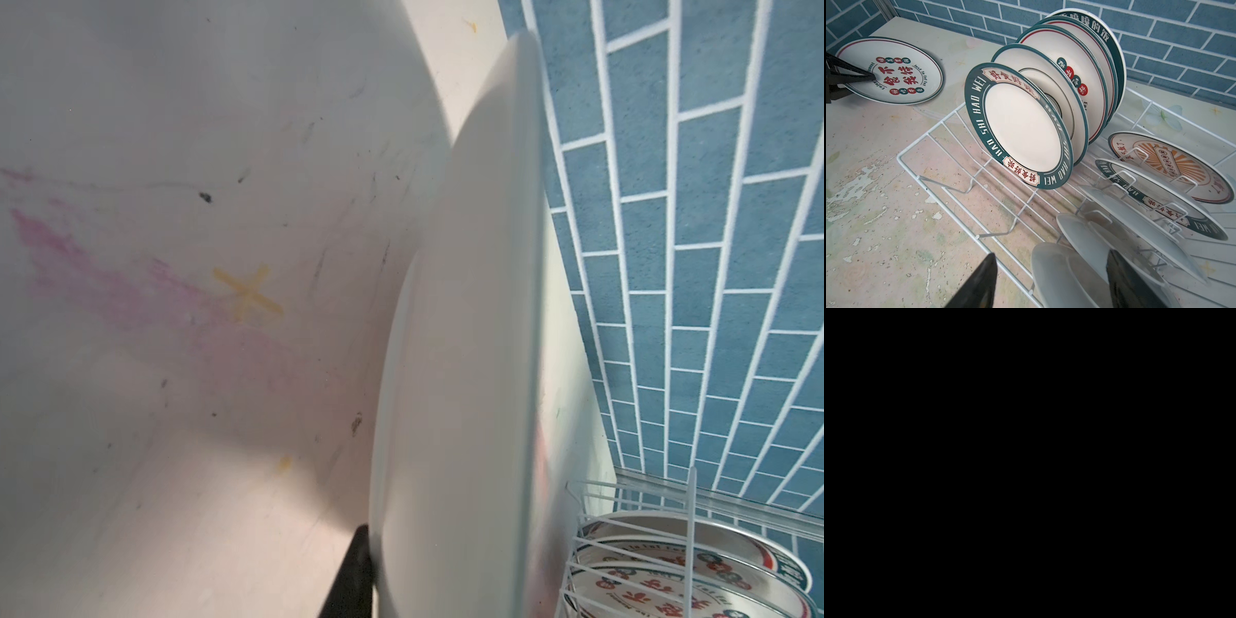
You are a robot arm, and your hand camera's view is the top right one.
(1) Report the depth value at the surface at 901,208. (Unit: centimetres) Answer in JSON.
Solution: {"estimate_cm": 35.4}
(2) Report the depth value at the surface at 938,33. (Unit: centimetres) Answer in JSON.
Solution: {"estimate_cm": 61.5}
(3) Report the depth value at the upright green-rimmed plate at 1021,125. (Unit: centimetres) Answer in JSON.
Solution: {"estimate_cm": 27.7}
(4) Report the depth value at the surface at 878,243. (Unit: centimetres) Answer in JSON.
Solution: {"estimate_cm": 32.8}
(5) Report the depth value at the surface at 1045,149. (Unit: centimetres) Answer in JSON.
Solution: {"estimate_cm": 27.1}
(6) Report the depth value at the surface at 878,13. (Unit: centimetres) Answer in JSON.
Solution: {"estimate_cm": 68.1}
